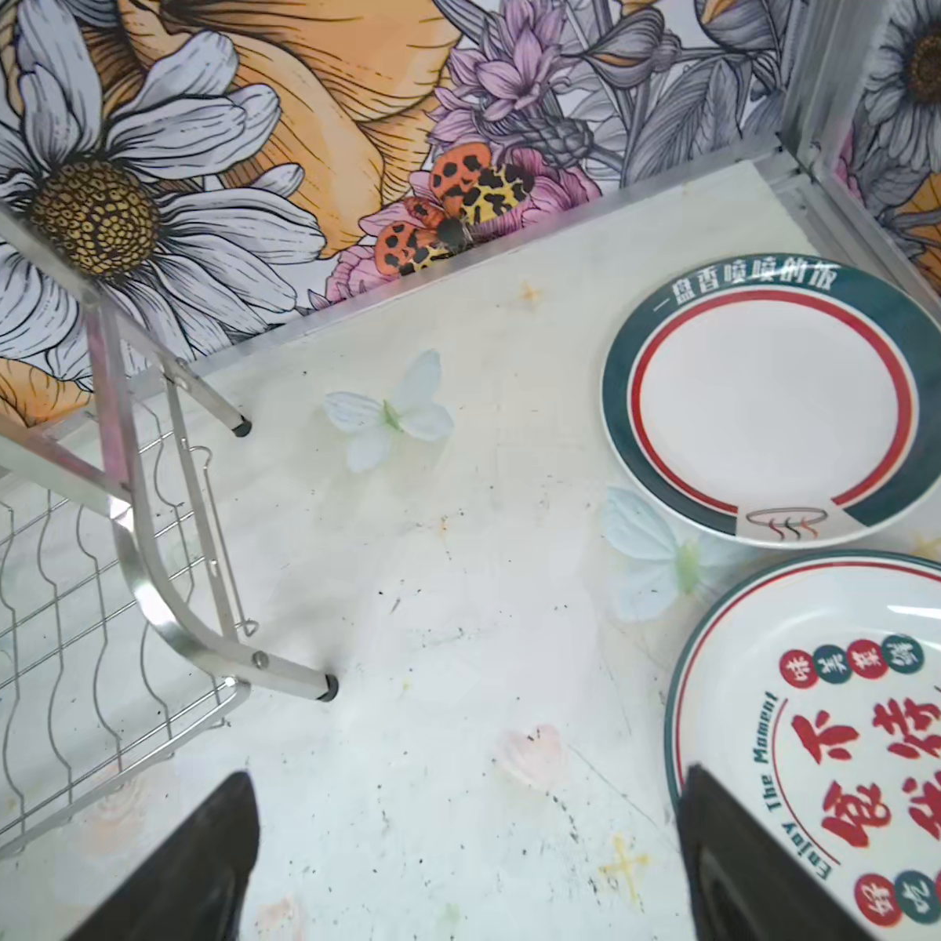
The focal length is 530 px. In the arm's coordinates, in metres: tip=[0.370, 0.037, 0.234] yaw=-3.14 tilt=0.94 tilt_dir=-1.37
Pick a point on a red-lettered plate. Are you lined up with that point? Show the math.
Red-lettered plate: pixel (935, 765)
Where the gripper would land if lowered vertically: (575, 774)
Error right in the picture: about 0.174 m
Error up in the picture: about 0.007 m
Picture right, in the arm's axes = (cos(yaw), sin(yaw)) = (cos(-3.14), sin(-3.14)) = (-1.000, -0.002)
Picture up, in the arm's axes = (-sin(yaw), cos(yaw)) = (0.002, -1.000)
Move = error right * picture right + error up * picture up = 0.174 * (-1.000, -0.002) + 0.007 * (0.002, -1.000) = (-0.174, -0.007) m
New position = tip + move = (0.370, 0.037) + (-0.174, -0.007) = (0.196, 0.030) m
Length of the move = sqrt((-0.174)^2 + (-0.007)^2) = 0.174 m
Lined up (within 0.02 m)? 0.174 >= 0.02, so no
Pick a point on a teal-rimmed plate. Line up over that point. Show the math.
Teal-rimmed plate: pixel (784, 408)
Where the gripper would land if lowered vertically: (575, 774)
Error right in the picture: about 0.150 m
Error up in the picture: about 0.203 m
Picture right, in the arm's axes = (cos(yaw), sin(yaw)) = (cos(-3.14), sin(-3.14)) = (-1.000, -0.002)
Picture up, in the arm's axes = (-sin(yaw), cos(yaw)) = (0.002, -1.000)
Move = error right * picture right + error up * picture up = 0.150 * (-1.000, -0.002) + 0.203 * (0.002, -1.000) = (-0.150, -0.203) m
New position = tip + move = (0.370, 0.037) + (-0.150, -0.203) = (0.220, -0.166) m
Length of the move = sqrt((-0.150)^2 + (-0.203)^2) = 0.252 m
Lined up to begin with (within 0.02 m)? 0.252 >= 0.02, so no
